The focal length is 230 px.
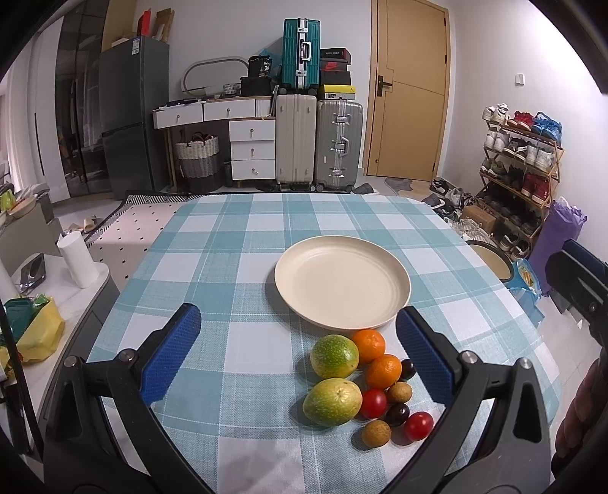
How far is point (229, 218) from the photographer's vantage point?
0.61m

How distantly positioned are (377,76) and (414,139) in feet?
3.25

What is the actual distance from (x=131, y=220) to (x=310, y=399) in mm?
2160

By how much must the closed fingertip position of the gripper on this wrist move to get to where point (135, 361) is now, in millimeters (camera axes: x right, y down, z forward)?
(-57, 9, -72)

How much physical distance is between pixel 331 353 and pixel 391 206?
592mm

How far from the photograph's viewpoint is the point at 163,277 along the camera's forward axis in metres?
0.40

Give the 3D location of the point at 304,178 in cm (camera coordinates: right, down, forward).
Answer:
(6.2, -59.0, 225.8)

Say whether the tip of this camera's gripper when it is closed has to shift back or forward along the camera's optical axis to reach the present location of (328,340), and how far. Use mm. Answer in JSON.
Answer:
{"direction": "forward", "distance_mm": 135}

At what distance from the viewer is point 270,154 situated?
6.847ft

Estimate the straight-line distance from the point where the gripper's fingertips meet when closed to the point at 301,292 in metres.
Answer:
0.27

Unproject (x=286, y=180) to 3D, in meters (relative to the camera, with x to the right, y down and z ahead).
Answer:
(-0.121, -0.566, 2.254)

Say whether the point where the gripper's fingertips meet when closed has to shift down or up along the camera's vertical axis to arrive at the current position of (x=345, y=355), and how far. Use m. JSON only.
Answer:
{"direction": "down", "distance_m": 0.103}

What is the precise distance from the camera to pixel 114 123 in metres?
1.58

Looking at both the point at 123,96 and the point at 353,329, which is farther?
the point at 123,96

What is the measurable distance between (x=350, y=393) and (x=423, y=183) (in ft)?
10.88

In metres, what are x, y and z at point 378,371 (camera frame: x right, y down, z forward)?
(0.095, 0.159, 0.234)

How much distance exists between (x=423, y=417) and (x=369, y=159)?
3.02 m

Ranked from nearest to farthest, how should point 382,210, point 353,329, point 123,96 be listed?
1. point 353,329
2. point 382,210
3. point 123,96

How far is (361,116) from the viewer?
1.93 m

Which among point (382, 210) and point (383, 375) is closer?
point (383, 375)

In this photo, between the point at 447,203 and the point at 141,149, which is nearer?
the point at 141,149

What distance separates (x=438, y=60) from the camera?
203.0 cm

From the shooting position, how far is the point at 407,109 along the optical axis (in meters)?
2.46

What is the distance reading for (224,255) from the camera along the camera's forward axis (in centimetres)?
47.6

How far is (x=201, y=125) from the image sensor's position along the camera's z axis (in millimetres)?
2059

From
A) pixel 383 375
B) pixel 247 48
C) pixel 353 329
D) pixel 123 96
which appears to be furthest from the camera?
pixel 247 48

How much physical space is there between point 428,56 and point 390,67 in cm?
67.2
